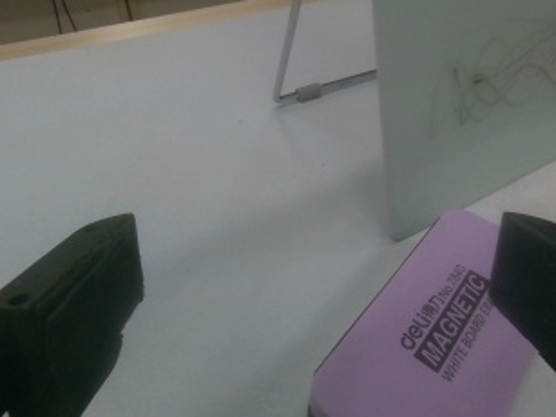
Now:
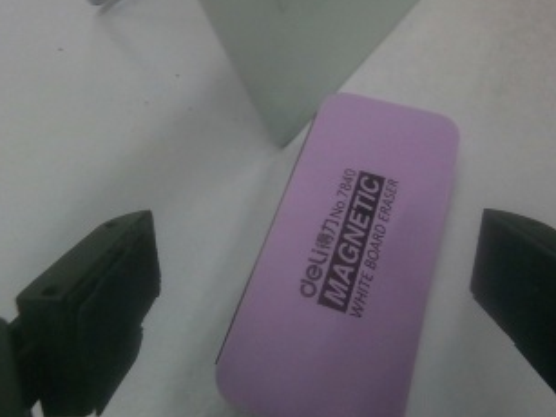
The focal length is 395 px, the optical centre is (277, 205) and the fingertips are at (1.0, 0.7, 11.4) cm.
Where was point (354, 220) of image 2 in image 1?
[458, 304]
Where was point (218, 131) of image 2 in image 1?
[345, 213]
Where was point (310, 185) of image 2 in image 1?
[424, 266]
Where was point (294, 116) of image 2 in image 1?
[416, 219]
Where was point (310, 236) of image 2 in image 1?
[417, 303]
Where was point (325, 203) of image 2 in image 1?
[434, 283]
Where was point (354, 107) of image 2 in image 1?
[471, 223]
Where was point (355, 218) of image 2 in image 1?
[459, 303]
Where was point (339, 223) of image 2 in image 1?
[444, 302]
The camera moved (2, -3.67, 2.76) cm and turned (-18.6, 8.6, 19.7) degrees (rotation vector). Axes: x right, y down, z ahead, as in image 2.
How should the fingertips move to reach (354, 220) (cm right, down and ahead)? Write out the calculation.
Same point in image 1: (458, 304)
Lens distortion: small
Without the rotation = (458, 304) rotated by (18.6, -8.6, -19.7) degrees = (390, 121)
Shift in y = 121 - 220 = -99 px
Pixels from centre = 121 - 205 = -84 px
Depth = (focal length · move down - pixels from centre · move ahead) / shift = (395 · (-3.67) - (-84) · 2.76) / (-99) = (-1449.65 - (-231.84)) / (-99) = -1217.81 / (-99) = 12.3 cm
Right of the camera = (x - centre x) · depth / focal length = (354 - 277) · 12.3 / 395 = 2.4 cm
Down from the camera = (y - centre y) · depth / focal length = (220 - 205) · 12.3 / 395 = 0.5 cm
Offset = (right, down, depth) - fingertips = (2.4, 0.5, 12.3) - (1.0, 0.7, 11.4) = (1.4, -0.2, 0.9) cm
If I closed now, would that point be between the fingertips? maybe
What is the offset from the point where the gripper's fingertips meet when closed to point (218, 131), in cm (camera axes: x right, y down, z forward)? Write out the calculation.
Same point in image 1: (345, 213)
Lens distortion: small
Without the rotation = (345, 213) rotated by (18.6, -8.6, -19.7) degrees = (264, 70)
Shift in y = 70 - 131 = -61 px
Pixels from centre = 70 - 205 = -135 px
Depth = (focal length · move down - pixels from centre · move ahead) / shift = (395 · (-3.67) - (-135) · 2.76) / (-61) = (-1449.65 - (-372.6)) / (-61) = -1077.05 / (-61) = 17.7 cm
Right of the camera = (x - centre x) · depth / focal length = (218 - 277) · 17.7 / 395 = -2.6 cm
Down from the camera = (y - centre y) · depth / focal length = (131 - 205) · 17.7 / 395 = -3.3 cm
Offset = (right, down, depth) - fingertips = (-2.6, -3.3, 17.7) - (1.0, 0.7, 11.4) = (-3.6, -4.0, 6.3) cm
If I closed now, would that point be between the fingertips? no
